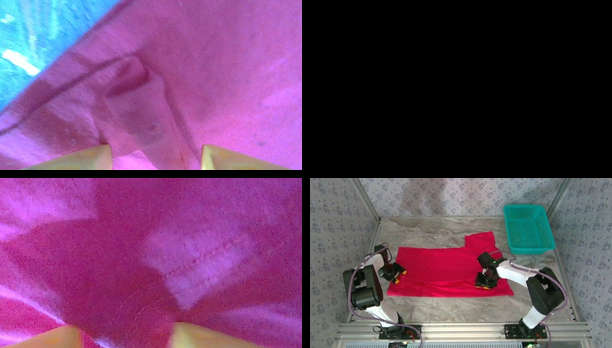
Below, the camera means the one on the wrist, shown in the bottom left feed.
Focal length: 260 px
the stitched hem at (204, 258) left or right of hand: right
